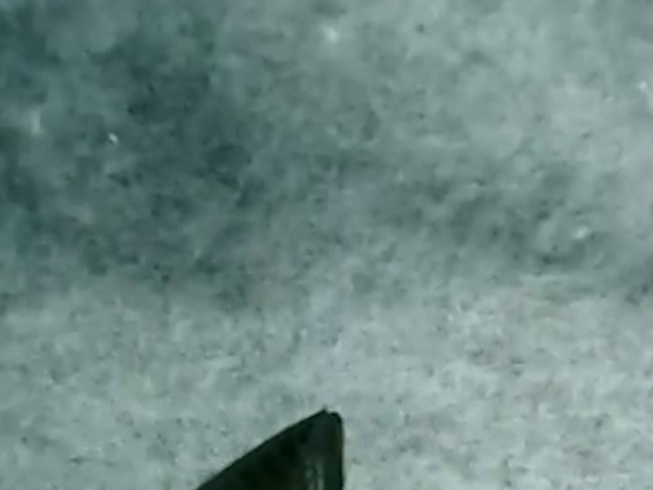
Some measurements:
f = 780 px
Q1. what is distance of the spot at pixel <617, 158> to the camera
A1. About 0.129 m.

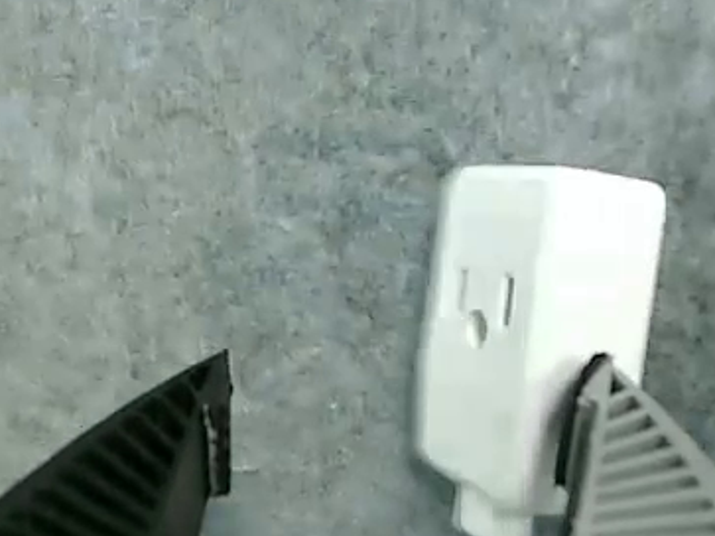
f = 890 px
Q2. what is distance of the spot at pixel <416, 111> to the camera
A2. About 0.157 m.

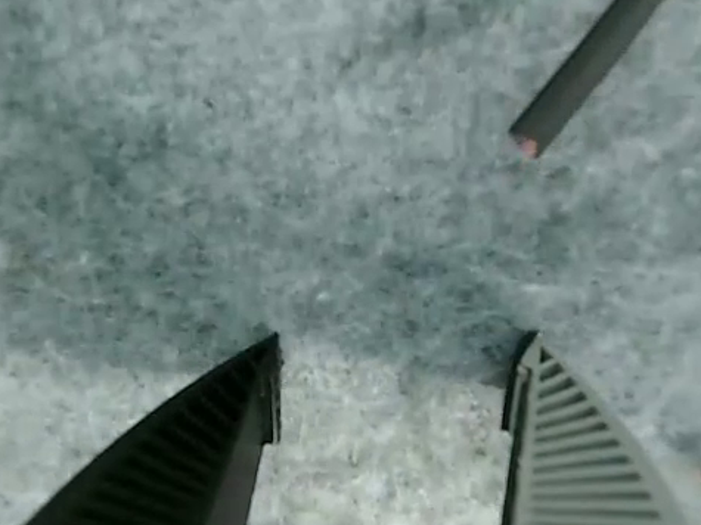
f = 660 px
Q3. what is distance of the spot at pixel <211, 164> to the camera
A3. About 0.100 m.

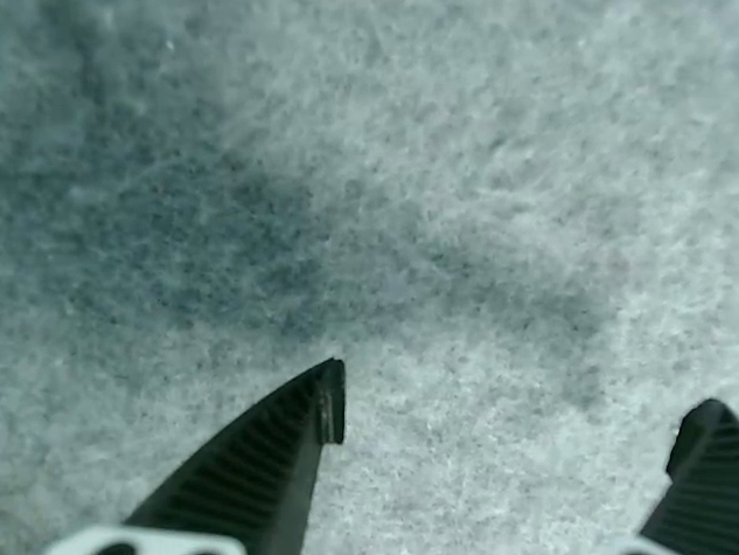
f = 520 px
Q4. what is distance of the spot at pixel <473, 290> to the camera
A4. About 0.128 m.

